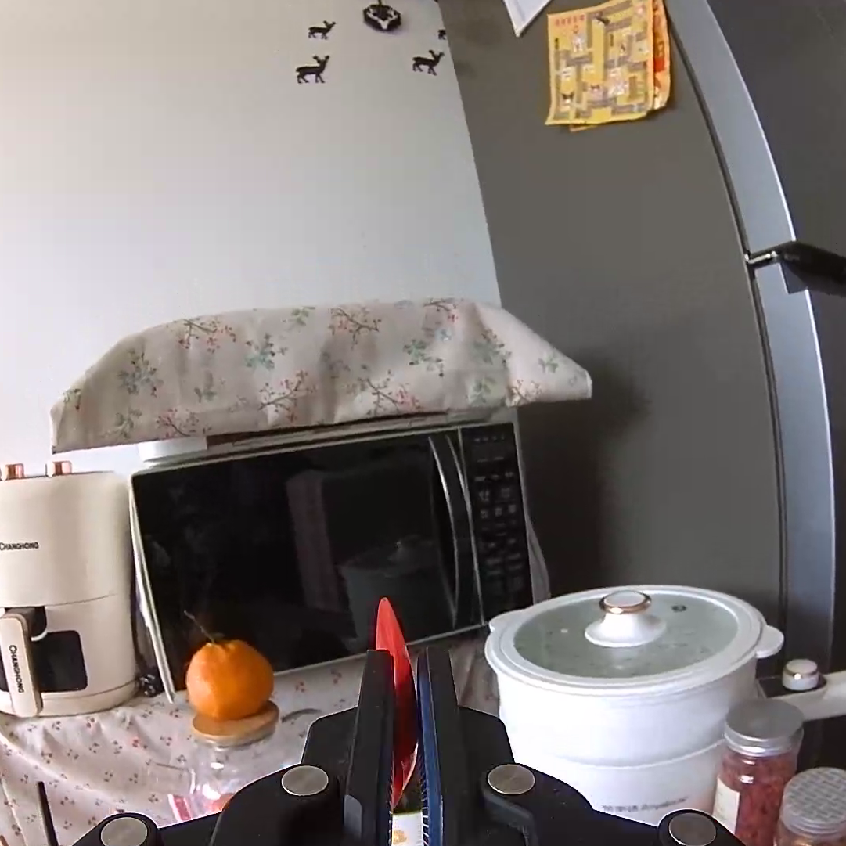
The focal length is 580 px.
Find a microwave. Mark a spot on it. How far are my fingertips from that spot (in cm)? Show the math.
Where the fingertips would meet: pixel (411, 666), depth: about 12.9 cm
Microwave: pixel (325, 552), depth: about 63.9 cm
Forward = object depth - fingertip depth = 63.9 - 12.9 = 51.0 cm
Right of the fingertips: about -9.1 cm
Down from the fingertips: about 1.4 cm
Distance = sqrt(forward^2 + right^2 + down^2) = sqrt(51.0^2 + (-9.1)^2 + 1.4^2) = 51.8 cm
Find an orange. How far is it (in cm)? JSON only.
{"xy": [230, 679], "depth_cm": 48.4}
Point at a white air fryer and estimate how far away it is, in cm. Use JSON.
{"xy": [43, 592], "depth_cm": 57.3}
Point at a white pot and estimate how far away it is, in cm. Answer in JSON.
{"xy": [624, 685], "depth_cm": 35.9}
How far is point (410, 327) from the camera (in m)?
0.63
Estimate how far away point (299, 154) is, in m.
0.92
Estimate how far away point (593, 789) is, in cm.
37.5
